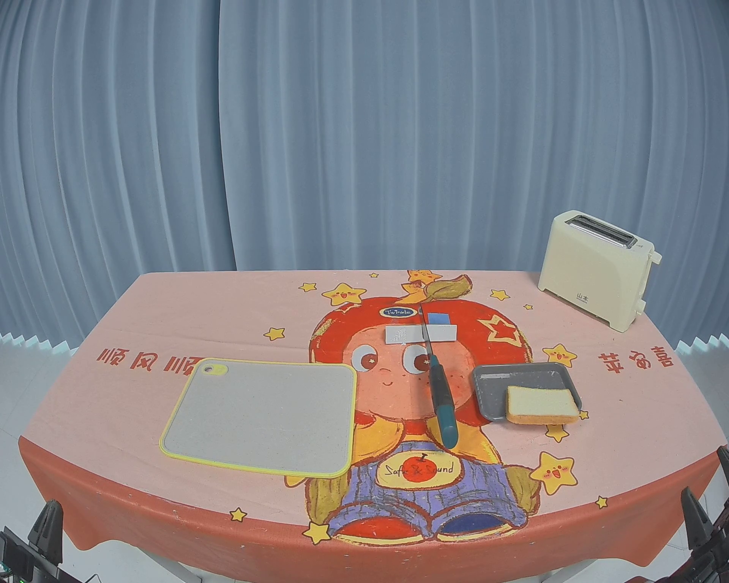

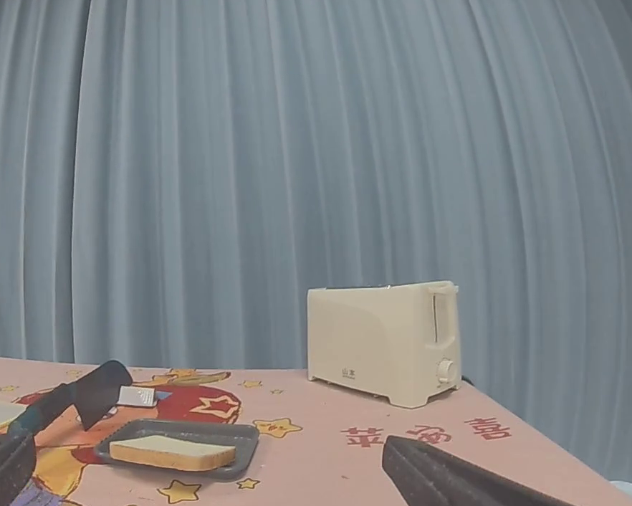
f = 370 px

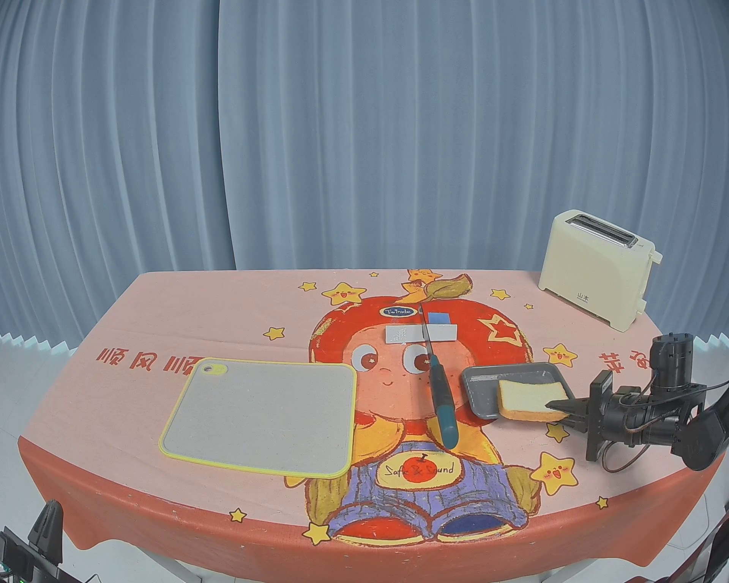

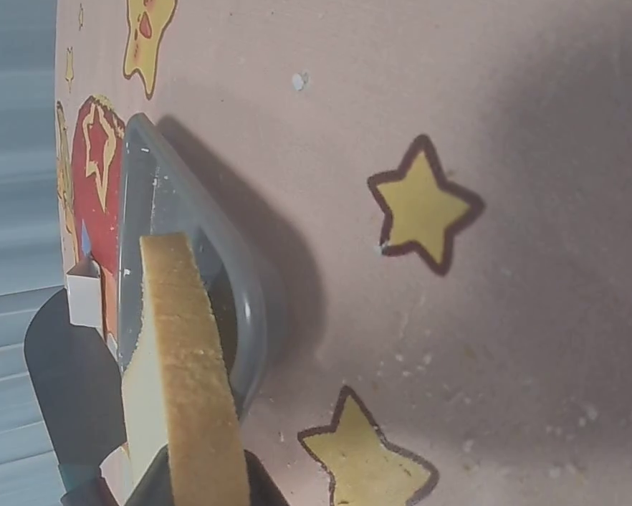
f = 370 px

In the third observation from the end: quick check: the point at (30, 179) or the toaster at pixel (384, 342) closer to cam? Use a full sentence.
Between the point at (30, 179) and the toaster at pixel (384, 342), the lens is nearest to the toaster at pixel (384, 342).
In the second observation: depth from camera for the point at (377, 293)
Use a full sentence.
From the lens, the point at (377, 293) is about 53.1 centimeters away.
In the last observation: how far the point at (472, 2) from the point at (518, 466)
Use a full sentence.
A string stretched from the point at (472, 2) to the point at (518, 466) would measure 6.8 centimeters.
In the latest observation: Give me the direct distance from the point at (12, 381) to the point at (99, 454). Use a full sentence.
The 3D distance between the point at (12, 381) and the point at (99, 454) comes to 136.9 centimeters.
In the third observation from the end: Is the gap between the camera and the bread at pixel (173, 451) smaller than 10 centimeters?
No.
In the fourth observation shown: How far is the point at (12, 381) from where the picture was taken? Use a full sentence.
Looking through the camera, the point at (12, 381) is about 104.7 centimeters away.
